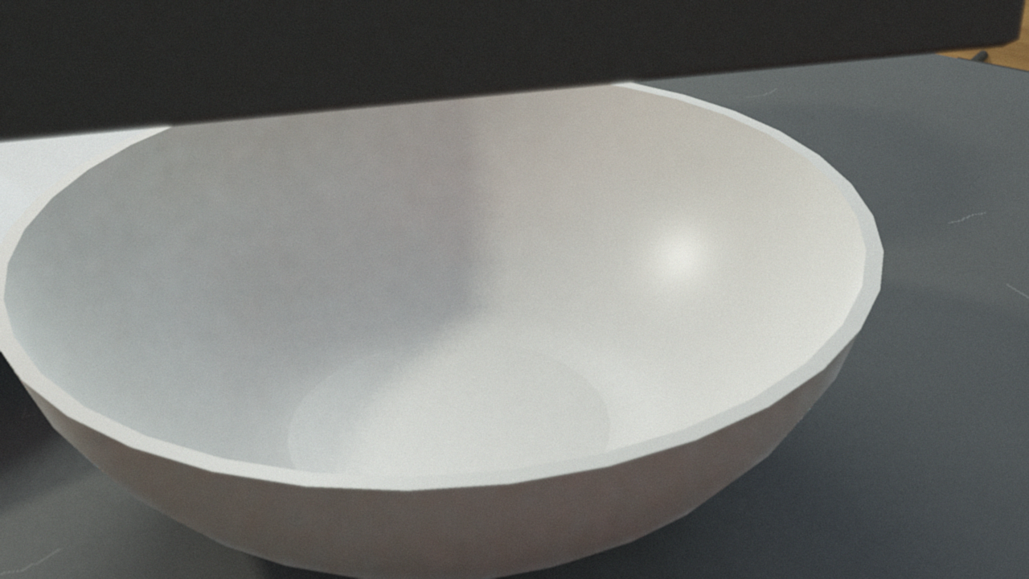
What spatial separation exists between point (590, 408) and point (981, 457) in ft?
0.256

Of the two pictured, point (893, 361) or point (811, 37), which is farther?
point (893, 361)

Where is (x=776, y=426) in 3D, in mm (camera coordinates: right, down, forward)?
(40, 21, 213)

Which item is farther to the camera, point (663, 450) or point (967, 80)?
point (967, 80)

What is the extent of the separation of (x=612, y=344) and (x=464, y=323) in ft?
0.114

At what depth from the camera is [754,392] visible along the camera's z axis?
264 millimetres

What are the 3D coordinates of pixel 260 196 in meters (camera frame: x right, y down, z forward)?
(-0.058, -0.021, 0.316)

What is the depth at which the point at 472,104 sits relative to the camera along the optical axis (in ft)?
1.074

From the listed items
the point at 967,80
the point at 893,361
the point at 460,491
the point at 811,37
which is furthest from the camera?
the point at 967,80

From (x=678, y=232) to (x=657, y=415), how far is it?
0.047 metres

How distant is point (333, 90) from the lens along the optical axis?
0.117m

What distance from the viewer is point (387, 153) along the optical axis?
327 millimetres

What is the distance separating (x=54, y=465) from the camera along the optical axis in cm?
27.9

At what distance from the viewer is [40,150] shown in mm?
395

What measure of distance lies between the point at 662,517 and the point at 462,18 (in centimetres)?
11.6

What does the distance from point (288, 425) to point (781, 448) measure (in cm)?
10.0

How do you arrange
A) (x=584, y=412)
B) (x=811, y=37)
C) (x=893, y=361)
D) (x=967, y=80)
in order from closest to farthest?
(x=811, y=37)
(x=584, y=412)
(x=893, y=361)
(x=967, y=80)

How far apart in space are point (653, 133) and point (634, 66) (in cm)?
19.4

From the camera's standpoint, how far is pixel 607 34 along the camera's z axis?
120 millimetres

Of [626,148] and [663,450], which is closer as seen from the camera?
[663,450]

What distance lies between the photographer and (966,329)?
1.039 feet

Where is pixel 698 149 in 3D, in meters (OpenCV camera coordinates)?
(0.041, -0.031, 0.307)

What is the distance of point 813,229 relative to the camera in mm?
275
